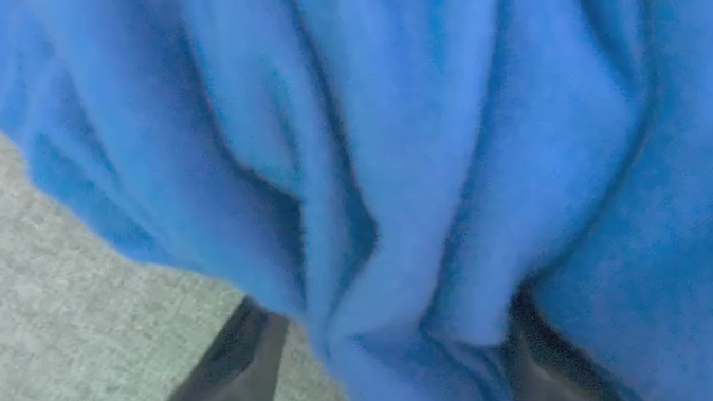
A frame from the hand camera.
Q1. What's the depth to the surface at <488, 122> in inches?
A1. around 2.8 inches

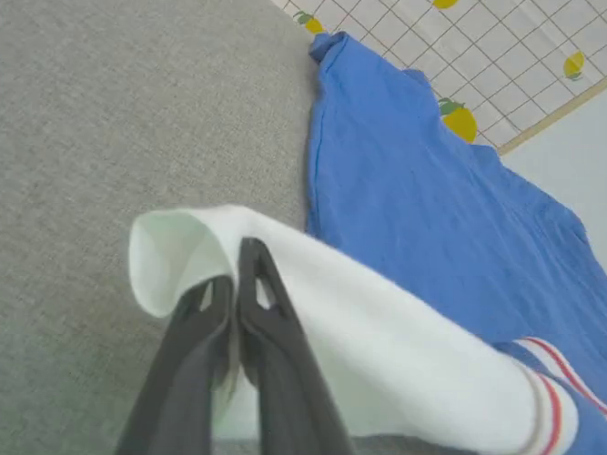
Q2. What's the depth to the surface at <218, 15> in inches?
A2. around 10.7 inches

